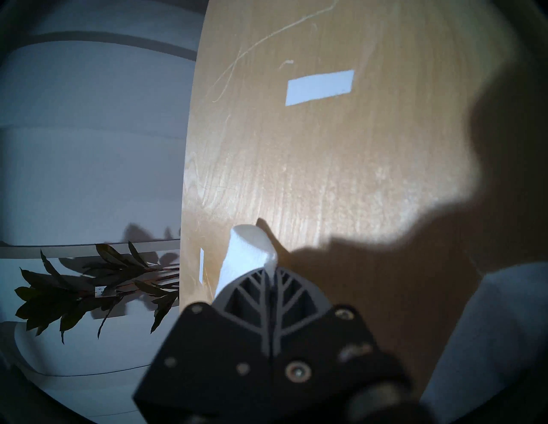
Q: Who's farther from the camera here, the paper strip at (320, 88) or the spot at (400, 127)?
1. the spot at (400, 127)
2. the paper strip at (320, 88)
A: 2
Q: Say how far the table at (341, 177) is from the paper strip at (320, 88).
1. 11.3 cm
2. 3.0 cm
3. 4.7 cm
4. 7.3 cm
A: 3
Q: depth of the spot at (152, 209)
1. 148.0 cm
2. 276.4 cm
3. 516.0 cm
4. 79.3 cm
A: 1
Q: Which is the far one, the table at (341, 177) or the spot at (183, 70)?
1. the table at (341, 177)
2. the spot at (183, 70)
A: 2
